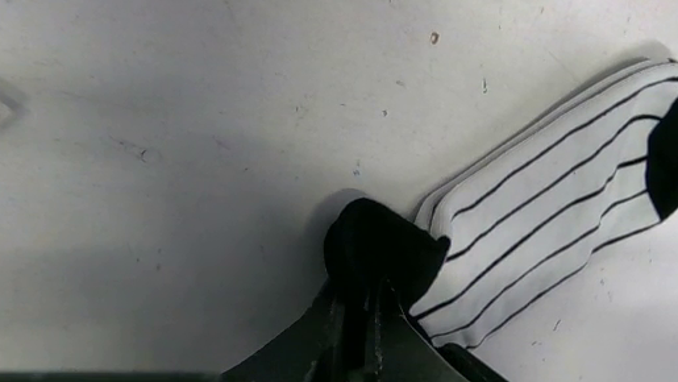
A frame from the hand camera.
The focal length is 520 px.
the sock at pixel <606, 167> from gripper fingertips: 4.4 inches
